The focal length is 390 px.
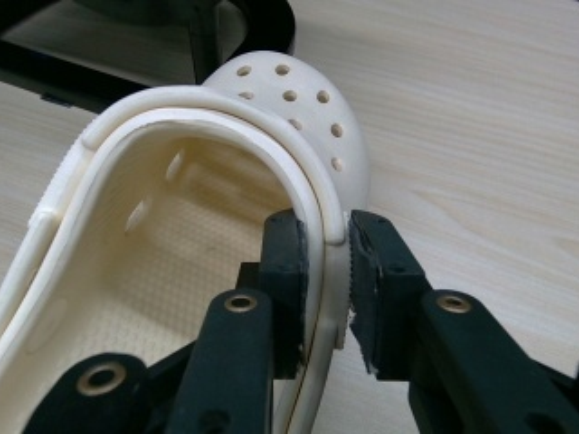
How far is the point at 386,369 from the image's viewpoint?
79 millimetres

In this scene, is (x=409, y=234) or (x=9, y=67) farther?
(x=9, y=67)

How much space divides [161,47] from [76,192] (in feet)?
0.833

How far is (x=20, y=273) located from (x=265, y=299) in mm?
79

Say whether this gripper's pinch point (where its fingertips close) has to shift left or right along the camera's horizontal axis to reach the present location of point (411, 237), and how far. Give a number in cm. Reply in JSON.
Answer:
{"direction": "right", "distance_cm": 6.2}

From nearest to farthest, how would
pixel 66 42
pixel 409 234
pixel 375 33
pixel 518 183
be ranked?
pixel 409 234 < pixel 518 183 < pixel 66 42 < pixel 375 33

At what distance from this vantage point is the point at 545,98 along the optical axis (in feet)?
1.036

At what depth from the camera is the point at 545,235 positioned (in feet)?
0.772

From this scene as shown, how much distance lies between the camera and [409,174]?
0.847 ft

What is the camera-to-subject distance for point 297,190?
0.099 meters

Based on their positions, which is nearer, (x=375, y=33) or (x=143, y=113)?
(x=143, y=113)

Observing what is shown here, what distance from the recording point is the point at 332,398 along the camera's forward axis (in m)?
0.176

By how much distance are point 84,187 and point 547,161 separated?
290mm

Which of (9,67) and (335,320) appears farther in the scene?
(9,67)

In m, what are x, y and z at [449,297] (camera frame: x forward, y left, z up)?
(0.073, -0.030, -0.015)

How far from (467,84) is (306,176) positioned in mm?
278

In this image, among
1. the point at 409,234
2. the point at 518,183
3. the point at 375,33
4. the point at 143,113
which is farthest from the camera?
the point at 375,33

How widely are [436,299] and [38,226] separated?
0.342 ft

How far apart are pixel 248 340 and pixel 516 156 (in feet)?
0.908

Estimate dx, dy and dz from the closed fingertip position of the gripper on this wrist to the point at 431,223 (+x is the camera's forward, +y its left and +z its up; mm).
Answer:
(124, -76, 3)

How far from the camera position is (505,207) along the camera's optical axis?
0.809 feet

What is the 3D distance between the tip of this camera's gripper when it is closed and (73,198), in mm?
73

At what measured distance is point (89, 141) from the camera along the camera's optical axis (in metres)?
0.112

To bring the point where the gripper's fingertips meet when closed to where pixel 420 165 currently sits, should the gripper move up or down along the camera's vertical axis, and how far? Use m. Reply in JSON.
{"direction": "up", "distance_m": 0.041}

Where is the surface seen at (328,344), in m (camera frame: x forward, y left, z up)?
(0.095, -0.009, -0.031)

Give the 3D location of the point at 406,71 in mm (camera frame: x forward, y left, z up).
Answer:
(326, -97, 121)

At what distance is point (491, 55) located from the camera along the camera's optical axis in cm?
34.9
